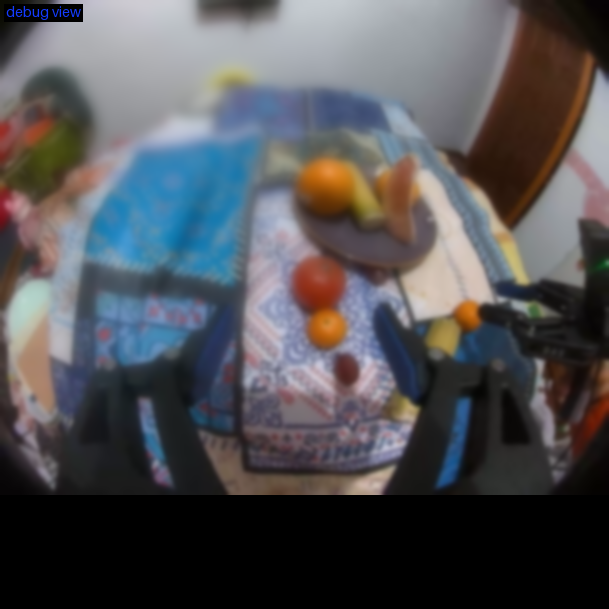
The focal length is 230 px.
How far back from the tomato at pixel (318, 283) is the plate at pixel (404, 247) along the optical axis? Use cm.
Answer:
7.5 centimeters.
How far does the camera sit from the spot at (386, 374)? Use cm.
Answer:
17.9 centimeters.
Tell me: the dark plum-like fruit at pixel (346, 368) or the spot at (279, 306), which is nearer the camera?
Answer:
The dark plum-like fruit at pixel (346, 368).
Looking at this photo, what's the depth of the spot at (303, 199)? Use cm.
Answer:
26.1 centimeters.
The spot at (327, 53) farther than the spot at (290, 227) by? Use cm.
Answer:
71.6 centimeters.
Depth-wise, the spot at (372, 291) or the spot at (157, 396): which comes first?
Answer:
The spot at (157, 396).
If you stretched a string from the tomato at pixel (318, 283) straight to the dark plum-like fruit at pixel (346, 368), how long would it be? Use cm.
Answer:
7.6 centimeters.
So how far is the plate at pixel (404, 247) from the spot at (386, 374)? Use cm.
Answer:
15.2 centimeters.
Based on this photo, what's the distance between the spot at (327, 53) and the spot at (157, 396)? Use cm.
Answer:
147.0 centimeters.
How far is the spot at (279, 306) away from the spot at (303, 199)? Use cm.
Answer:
12.1 centimeters.
